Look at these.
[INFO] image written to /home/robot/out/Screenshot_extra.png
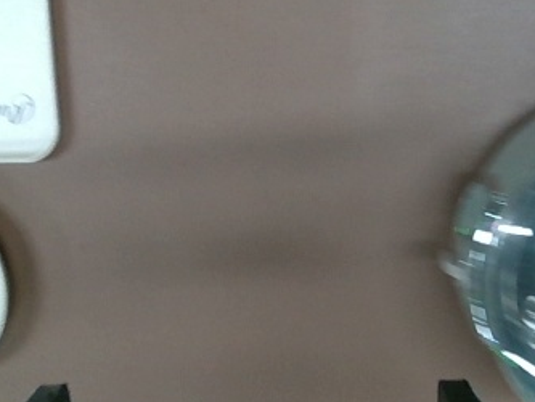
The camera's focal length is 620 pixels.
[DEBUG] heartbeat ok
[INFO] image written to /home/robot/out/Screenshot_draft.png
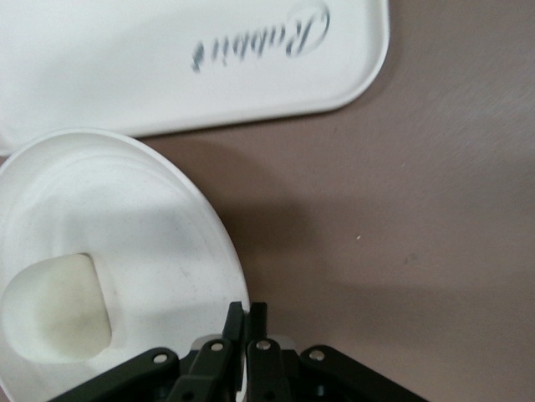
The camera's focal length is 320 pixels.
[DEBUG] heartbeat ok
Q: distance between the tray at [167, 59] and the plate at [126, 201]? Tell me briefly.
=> About 92 mm, straight-line.
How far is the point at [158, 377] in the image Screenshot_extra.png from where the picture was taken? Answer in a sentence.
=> That's 617 mm.
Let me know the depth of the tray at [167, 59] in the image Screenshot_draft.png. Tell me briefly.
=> Estimated at 201 mm.
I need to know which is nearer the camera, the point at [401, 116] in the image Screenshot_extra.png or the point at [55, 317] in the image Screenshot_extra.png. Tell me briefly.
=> Should be the point at [401, 116] in the image Screenshot_extra.png.
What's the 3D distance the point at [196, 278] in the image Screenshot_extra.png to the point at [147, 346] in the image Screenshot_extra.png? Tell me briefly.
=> 89 mm
